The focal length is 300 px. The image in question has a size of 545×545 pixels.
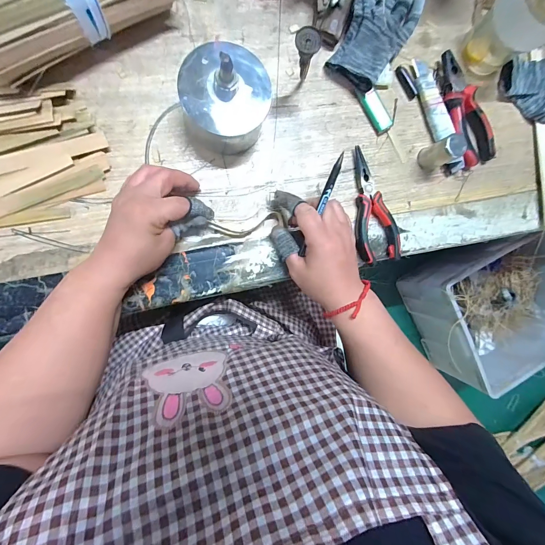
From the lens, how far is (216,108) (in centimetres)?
31.8

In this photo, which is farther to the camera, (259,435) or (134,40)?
(134,40)

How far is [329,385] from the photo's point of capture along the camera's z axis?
22.5cm

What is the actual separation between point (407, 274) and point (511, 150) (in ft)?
2.184

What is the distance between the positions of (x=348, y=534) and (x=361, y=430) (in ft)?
0.225

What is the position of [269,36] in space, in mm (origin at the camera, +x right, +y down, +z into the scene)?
(-4, -303, 380)

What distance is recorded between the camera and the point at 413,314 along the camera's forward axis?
109.4 centimetres

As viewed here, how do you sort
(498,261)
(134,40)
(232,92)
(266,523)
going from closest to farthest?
(266,523) < (232,92) < (134,40) < (498,261)

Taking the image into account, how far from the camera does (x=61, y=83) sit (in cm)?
33.3

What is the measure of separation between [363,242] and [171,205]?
0.246 m

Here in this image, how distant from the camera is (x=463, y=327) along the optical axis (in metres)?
0.878

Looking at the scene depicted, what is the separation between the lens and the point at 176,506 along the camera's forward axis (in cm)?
16.3

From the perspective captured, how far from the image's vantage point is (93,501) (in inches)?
6.38

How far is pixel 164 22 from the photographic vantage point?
1.174 ft

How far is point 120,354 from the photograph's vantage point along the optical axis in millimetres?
446

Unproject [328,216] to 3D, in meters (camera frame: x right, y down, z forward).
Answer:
(0.066, -0.066, 0.348)

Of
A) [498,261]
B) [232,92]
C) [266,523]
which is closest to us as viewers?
[266,523]

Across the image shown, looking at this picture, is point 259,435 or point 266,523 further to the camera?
point 259,435

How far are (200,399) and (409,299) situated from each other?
1024 millimetres

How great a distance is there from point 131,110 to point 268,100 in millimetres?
169

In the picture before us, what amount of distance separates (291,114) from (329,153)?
2.81 inches

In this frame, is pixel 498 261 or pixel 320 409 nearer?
pixel 320 409

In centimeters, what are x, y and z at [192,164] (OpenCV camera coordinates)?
(-9.9, -13.4, 36.7)
